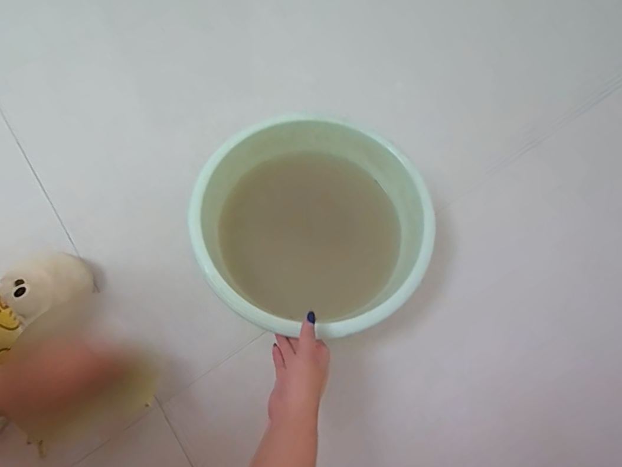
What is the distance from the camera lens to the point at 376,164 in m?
0.635

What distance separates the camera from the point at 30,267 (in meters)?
0.556

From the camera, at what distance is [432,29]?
1.629 m

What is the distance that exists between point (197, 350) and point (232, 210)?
0.232 m

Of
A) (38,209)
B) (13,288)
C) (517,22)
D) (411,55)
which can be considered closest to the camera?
(13,288)

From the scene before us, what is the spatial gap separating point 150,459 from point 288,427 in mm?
265

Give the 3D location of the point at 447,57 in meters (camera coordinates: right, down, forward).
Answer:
(0.555, -0.719, 1.619)

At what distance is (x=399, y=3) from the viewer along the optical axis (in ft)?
5.471

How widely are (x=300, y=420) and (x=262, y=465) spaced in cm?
5.1

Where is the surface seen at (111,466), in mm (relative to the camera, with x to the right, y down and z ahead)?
(-263, 305, 521)

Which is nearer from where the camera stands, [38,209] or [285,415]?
[285,415]

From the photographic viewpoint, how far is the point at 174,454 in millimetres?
526

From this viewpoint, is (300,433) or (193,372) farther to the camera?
(193,372)

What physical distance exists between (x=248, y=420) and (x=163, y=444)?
118 millimetres

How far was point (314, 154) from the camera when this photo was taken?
654mm

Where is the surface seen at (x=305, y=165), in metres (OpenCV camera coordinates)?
(-0.008, -0.112, 0.660)

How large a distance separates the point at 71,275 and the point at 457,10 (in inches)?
65.09

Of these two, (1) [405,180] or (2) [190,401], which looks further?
(1) [405,180]

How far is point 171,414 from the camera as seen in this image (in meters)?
0.549

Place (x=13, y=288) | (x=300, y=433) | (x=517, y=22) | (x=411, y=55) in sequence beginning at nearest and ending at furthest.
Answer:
(x=300, y=433)
(x=13, y=288)
(x=517, y=22)
(x=411, y=55)

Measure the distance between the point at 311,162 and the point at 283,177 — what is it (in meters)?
0.052

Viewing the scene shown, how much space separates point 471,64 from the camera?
1539 millimetres

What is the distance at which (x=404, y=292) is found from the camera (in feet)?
1.727
